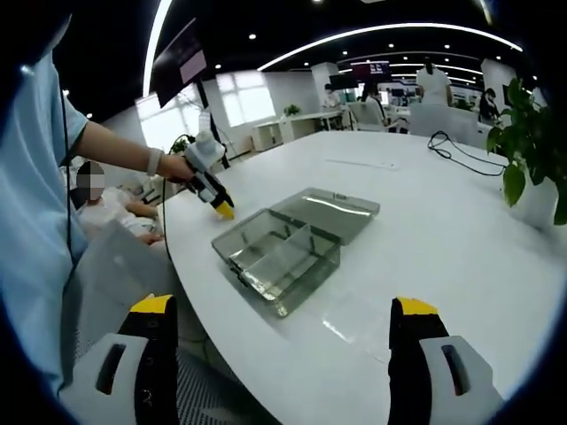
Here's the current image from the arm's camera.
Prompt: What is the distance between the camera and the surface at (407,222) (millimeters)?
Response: 270 mm

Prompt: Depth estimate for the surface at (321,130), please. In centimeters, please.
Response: 398.4 cm

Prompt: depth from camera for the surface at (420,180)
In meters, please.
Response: 0.377 m

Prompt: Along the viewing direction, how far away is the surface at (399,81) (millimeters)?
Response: 3802 mm

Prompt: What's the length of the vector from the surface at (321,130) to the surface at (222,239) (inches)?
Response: 170.7 in

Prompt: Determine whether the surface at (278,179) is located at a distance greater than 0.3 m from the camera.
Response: yes

